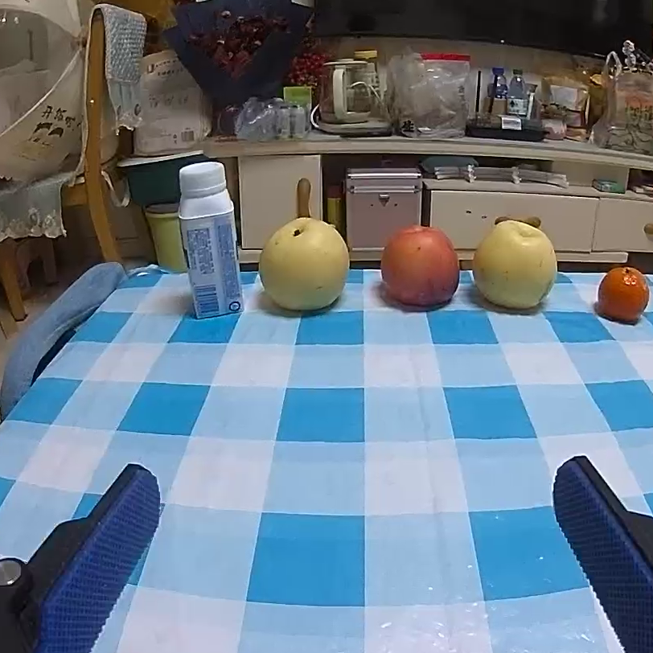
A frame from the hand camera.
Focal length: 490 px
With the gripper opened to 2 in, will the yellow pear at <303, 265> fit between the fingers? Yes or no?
no
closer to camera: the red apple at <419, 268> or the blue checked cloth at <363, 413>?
blue checked cloth
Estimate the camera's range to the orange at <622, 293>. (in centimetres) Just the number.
41.1
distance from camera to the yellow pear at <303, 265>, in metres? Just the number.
0.415
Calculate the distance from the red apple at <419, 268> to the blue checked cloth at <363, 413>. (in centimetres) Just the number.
15.5
